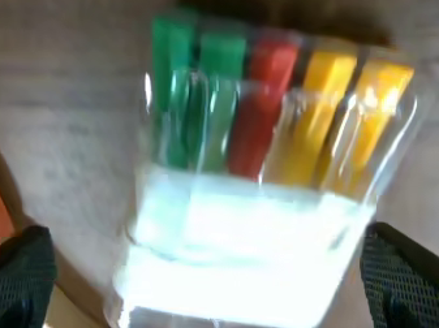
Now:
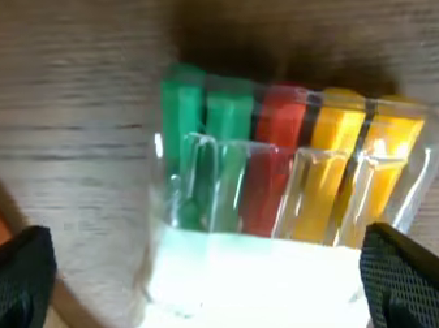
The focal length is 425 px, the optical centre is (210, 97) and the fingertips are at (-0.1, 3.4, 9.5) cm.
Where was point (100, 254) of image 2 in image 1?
[85, 205]
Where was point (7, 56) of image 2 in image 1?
out of view
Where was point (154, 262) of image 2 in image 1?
[140, 204]
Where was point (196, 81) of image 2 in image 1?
[189, 20]
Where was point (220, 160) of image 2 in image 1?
[211, 99]
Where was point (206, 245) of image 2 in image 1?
[194, 187]
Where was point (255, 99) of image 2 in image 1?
[248, 42]
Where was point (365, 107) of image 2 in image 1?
[357, 54]
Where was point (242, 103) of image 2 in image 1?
[236, 44]
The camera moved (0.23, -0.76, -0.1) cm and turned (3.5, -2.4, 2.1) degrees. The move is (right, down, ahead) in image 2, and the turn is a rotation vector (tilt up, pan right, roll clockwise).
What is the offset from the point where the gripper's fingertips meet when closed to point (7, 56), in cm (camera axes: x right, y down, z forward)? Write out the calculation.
Same point in image 1: out of view, so can't triangulate
Depth by eye ≈ 12.2 cm
Right of the camera = (x - centre x) × depth / focal length = (7 - 210) × 12.2 / 425 = -5.8 cm
Down from the camera = (y - centre y) × depth / focal length = (56 - 97) × 12.2 / 425 = -1.2 cm
Offset = (right, down, depth) - fingertips = (-5.8, -1.2, 12.2) - (-0.1, 3.4, 9.5) = (-5.7, -4.6, 2.7) cm
Between the fingers? no
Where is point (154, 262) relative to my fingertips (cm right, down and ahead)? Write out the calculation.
Same point in image 1: (140, 204)
Lens distortion: small
Corrected for the turn = (140, 204) rotated by (-3.5, 2.4, -2.1) degrees = (162, 234)
Parallax in y = 234 - 262 = -28 px
Pixels from centre = 234 - 97 = 137 px
Depth = (focal length × move down - pixels from centre × move ahead) / parallax = (425 × (-0.76) - 137 × (-0.1)) / (-28) = (-323 - (-13.7)) / (-28) = -309.3 / (-28) = 11.0 cm
Right of the camera = (x - centre x) × depth / focal length = (154 - 210) × 11.0 / 425 = -1.4 cm
Down from the camera = (y - centre y) × depth / focal length = (262 - 97) × 11.0 / 425 = 4.3 cm
Offset = (right, down, depth) - fingertips = (-1.4, 4.3, 11.0) - (-0.1, 3.4, 9.5) = (-1.3, 0.9, 1.5) cm
Between the fingers? maybe
